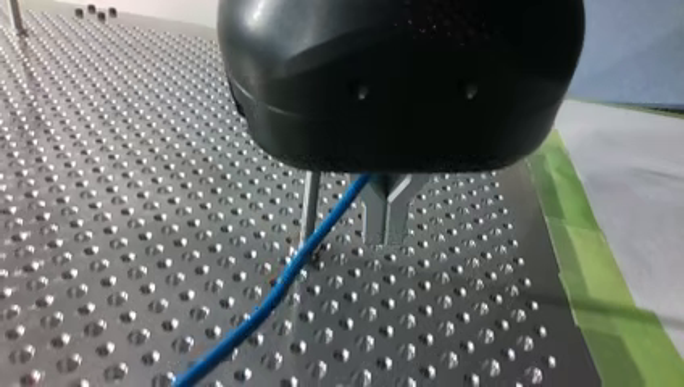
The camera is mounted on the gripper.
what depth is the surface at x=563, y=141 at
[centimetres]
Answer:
49.8 centimetres.
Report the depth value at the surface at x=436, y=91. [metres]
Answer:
0.078 metres.
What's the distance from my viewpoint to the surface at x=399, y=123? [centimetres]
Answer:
8.2 centimetres.
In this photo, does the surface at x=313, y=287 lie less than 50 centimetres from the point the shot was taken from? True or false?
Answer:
True.
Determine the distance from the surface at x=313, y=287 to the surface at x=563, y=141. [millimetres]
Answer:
353 millimetres.
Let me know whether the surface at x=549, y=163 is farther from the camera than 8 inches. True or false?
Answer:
True.
